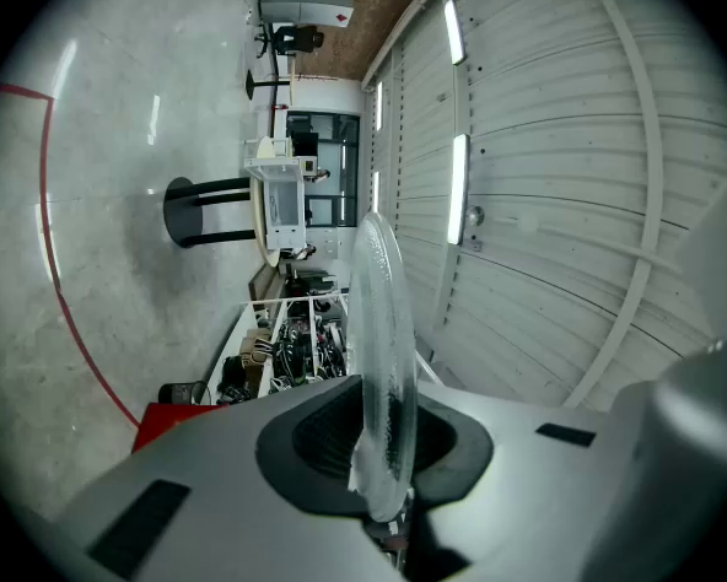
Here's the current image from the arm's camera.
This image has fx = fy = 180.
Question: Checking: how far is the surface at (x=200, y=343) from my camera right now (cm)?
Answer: About 143.7 centimetres from the camera.

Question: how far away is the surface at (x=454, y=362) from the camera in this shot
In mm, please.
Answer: Its depth is about 2745 millimetres.

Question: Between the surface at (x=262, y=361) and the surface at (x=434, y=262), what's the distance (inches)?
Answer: It comes to 115.9 inches.

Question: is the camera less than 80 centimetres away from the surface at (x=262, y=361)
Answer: No

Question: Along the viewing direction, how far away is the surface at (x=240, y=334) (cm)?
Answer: Estimated at 205.4 centimetres.

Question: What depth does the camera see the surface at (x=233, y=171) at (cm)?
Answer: Its depth is about 219.1 centimetres.

